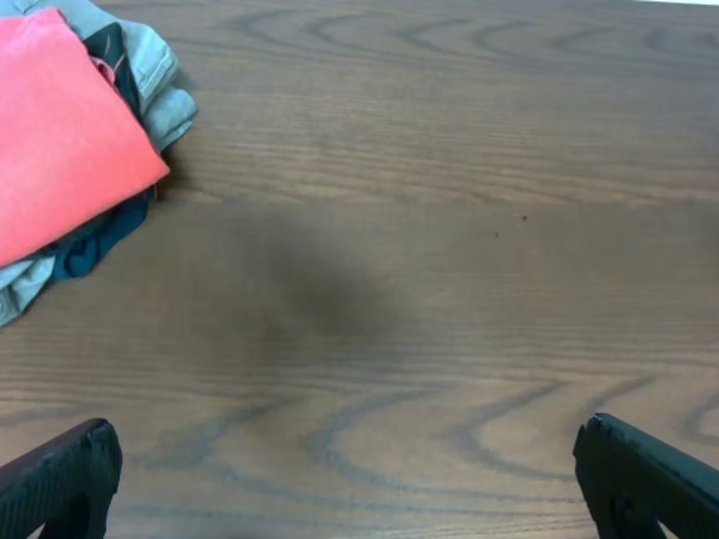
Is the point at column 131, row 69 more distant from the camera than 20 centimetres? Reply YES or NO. YES
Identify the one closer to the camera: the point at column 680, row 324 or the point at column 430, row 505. The point at column 430, row 505
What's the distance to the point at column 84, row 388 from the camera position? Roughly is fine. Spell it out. Thirty-five centimetres
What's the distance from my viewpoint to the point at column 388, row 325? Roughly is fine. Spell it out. Forty-one centimetres
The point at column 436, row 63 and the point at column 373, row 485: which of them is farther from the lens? The point at column 436, row 63
